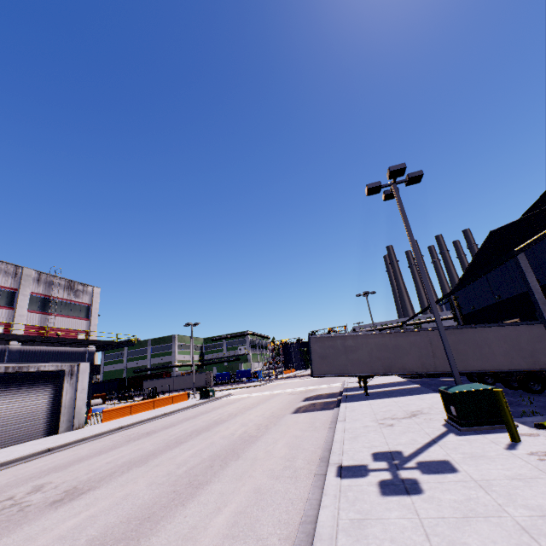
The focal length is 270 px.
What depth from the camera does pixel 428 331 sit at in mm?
17562

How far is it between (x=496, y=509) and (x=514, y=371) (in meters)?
15.9

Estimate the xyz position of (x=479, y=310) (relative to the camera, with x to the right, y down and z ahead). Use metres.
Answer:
(19.83, 3.65, 26.28)

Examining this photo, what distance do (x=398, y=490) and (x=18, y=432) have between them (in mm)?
23217

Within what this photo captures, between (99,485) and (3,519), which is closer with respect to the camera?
(3,519)

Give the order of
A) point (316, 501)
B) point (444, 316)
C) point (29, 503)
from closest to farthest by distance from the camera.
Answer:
point (316, 501) < point (29, 503) < point (444, 316)

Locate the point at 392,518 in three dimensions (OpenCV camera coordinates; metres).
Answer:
(1.89, 3.89, 4.32)

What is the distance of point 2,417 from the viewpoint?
16859 millimetres

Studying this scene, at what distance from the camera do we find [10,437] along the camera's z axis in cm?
1706

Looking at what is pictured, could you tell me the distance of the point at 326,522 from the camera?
4.41 metres

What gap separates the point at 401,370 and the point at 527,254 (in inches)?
459

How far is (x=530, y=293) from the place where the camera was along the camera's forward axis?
10.0 m

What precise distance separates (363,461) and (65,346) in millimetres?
33296

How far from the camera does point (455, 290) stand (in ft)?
51.9

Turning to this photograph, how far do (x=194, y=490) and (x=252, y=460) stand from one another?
2.27 m

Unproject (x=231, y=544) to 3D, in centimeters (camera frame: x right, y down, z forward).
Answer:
(-71, 465, 467)

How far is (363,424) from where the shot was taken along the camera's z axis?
10.5 m

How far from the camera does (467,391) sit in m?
8.30

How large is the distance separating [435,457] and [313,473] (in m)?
3.00

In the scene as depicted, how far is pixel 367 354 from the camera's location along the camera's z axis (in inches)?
713

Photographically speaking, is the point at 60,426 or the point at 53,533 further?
the point at 60,426

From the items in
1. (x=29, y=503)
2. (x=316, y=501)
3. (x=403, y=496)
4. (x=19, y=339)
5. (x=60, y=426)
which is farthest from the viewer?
(x=19, y=339)

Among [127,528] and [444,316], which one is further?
[444,316]
